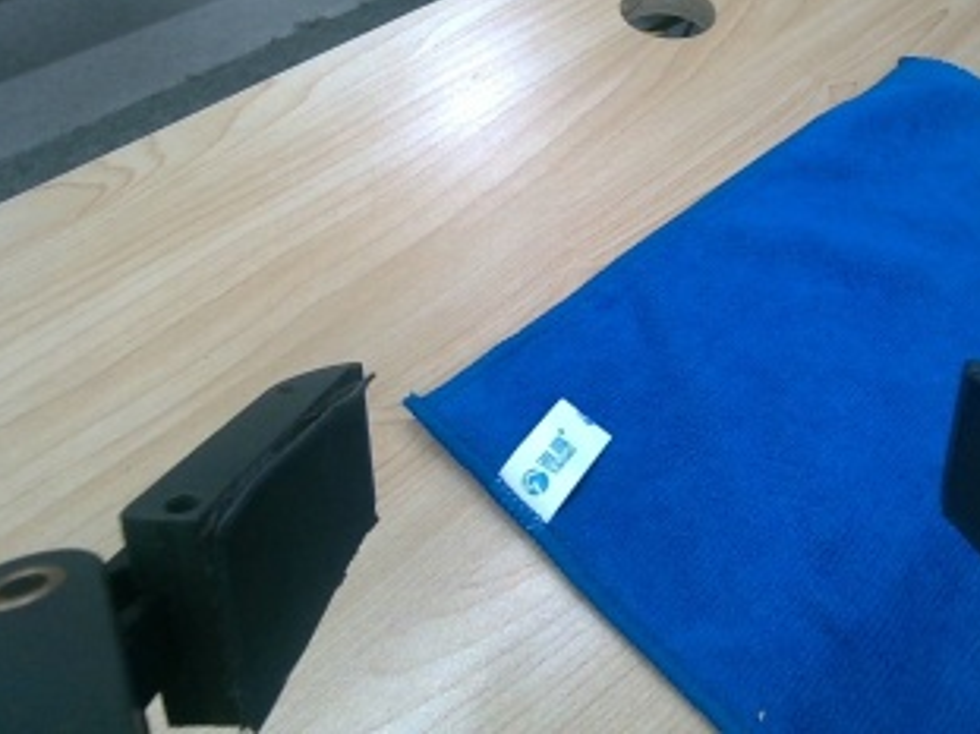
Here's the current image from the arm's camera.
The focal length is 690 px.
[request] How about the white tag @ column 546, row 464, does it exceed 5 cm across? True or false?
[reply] false
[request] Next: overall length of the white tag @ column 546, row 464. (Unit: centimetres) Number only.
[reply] 3.3
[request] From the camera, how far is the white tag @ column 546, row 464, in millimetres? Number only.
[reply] 208
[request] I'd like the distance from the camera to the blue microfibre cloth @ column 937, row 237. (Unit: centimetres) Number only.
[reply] 26.8
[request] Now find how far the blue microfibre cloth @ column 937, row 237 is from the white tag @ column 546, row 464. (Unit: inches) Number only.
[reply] 7.1
